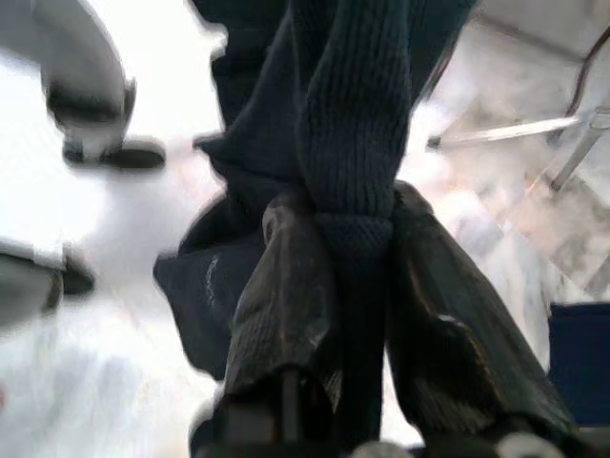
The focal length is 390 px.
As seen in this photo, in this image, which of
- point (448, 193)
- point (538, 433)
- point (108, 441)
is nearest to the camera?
point (538, 433)

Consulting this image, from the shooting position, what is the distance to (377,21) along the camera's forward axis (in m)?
0.060

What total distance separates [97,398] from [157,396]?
111mm

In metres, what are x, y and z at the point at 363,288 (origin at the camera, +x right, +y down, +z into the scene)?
(0.010, 0.012, 0.070)

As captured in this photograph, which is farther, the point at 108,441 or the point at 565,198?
the point at 565,198

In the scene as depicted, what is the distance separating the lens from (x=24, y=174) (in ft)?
2.538

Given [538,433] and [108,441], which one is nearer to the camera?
[538,433]

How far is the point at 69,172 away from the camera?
31.31 inches

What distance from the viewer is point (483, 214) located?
1.065 m

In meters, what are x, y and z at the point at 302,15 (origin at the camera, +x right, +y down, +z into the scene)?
(-0.001, -0.037, 0.068)

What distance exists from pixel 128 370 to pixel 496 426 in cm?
85.2

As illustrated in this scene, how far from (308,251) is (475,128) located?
1173 mm

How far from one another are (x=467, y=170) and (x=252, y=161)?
1071mm

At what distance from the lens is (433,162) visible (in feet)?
3.424

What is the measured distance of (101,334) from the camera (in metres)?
0.772

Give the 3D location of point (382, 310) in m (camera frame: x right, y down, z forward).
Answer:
(0.014, 0.016, 0.071)

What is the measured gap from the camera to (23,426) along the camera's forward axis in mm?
718

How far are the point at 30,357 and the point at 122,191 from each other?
1.181 ft

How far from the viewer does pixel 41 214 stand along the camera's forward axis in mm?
770

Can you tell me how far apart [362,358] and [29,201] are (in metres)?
0.897

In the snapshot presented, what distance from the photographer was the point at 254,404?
66 millimetres

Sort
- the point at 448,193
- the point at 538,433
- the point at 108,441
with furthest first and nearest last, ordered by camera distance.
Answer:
1. the point at 448,193
2. the point at 108,441
3. the point at 538,433

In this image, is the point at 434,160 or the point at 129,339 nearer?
the point at 129,339
